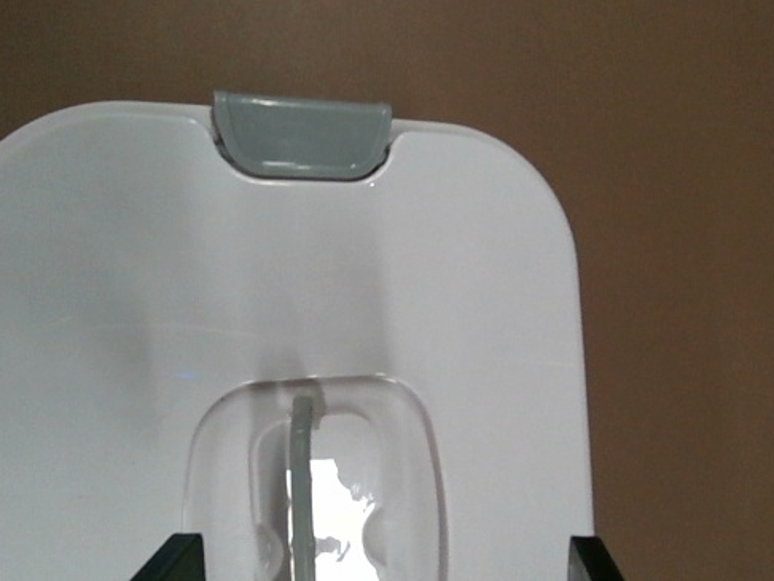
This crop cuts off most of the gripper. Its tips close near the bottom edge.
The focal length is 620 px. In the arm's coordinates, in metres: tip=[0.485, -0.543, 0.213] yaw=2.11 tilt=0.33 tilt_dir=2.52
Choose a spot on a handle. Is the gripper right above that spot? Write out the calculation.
Handle: pixel (309, 551)
Going straight down, the gripper lands at: (343, 512)
Error right in the picture ~ -0.013 m
Error up in the picture ~ -0.010 m
Picture right, in the arm's axes = (cos(yaw), sin(yaw)) = (cos(2.11), sin(2.11)) = (-0.513, 0.858)
Picture up, in the arm's axes = (-sin(yaw), cos(yaw)) = (-0.858, -0.513)
Move = error right * picture right + error up * picture up = -0.013 * (-0.513, 0.858) + (-0.010) * (-0.858, -0.513) = (0.015, -0.006) m
Target = tip + move = (0.485, -0.543) + (0.015, -0.006) = (0.500, -0.549) m
Length of the move = sqrt(0.015**2 + (-0.006)**2) = 0.016 m
Lined up (within 0.02 m)? 0.016 < 0.02, so yes
